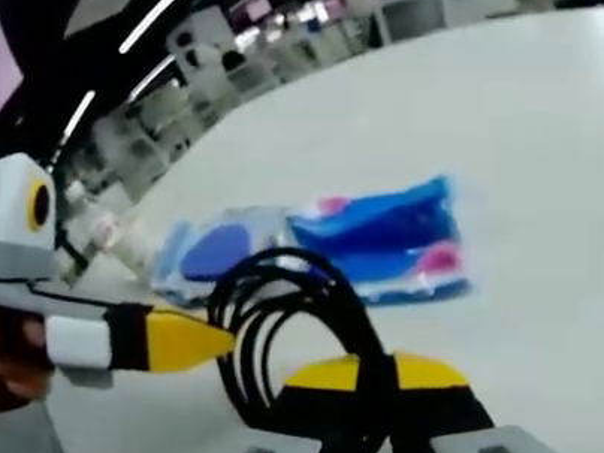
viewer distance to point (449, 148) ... 11 in
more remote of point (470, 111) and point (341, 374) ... Point (470, 111)
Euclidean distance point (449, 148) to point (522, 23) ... 25 in
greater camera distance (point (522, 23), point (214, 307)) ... Point (522, 23)
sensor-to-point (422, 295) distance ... 7 in
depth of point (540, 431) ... 4 in
